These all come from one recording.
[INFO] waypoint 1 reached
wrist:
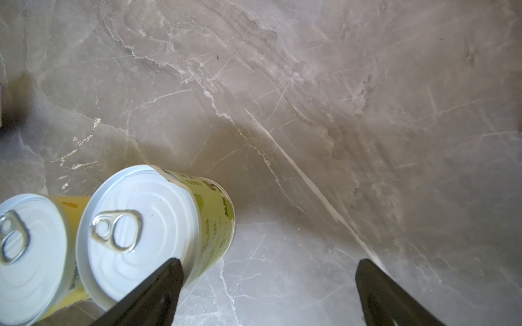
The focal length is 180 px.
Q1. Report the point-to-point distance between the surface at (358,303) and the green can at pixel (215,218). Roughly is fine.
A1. 12 centimeters

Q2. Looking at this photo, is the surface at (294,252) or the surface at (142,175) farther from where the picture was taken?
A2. the surface at (294,252)

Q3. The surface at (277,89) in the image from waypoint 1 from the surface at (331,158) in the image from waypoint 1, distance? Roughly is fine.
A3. 8 centimeters

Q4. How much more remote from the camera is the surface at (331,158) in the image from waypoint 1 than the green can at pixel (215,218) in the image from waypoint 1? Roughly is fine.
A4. 3 centimeters

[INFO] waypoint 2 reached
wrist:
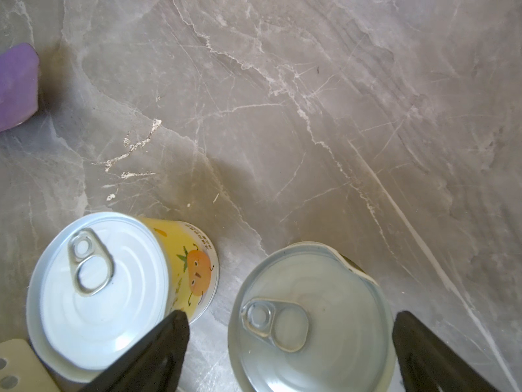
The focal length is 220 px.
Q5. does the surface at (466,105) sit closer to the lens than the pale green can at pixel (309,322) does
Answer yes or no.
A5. no

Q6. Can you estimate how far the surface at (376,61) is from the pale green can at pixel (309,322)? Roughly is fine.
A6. 19 centimeters

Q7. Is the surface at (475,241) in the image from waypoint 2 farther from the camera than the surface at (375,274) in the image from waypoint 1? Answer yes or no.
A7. yes

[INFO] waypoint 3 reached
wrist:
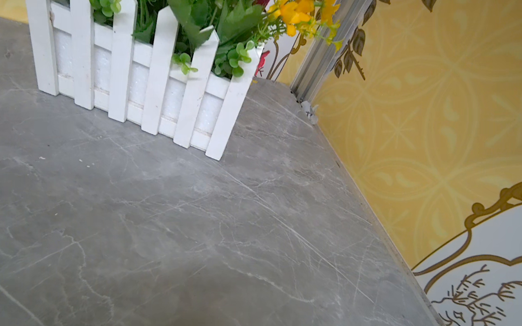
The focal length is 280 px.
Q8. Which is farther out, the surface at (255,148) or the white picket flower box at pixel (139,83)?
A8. the surface at (255,148)

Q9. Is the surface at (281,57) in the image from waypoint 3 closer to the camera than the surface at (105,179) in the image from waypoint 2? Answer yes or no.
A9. no

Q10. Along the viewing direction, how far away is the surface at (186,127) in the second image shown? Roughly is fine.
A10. 20 centimeters

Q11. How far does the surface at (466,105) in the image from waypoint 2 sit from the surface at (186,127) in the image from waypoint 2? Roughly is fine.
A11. 23 centimeters

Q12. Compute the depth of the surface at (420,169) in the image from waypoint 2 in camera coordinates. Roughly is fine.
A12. 15 centimeters

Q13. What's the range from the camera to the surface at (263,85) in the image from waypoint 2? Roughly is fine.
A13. 19 centimeters

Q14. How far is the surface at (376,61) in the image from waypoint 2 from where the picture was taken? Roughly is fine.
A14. 17 centimeters

